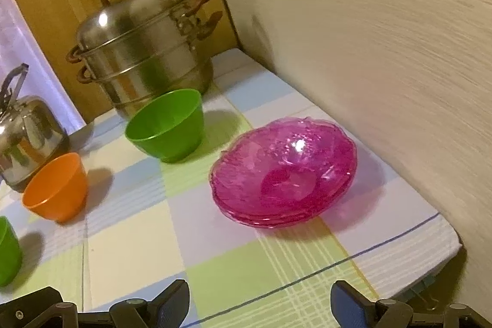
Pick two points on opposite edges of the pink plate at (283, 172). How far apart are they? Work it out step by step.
Physical size ≈ 18.2 cm
Opposite edges: (215, 202), (354, 144)
Apparent size = √((354 − 215)² + (202 − 144)²) = 151 px
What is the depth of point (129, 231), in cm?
46.7
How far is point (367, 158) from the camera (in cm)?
42.4
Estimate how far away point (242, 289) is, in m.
0.348
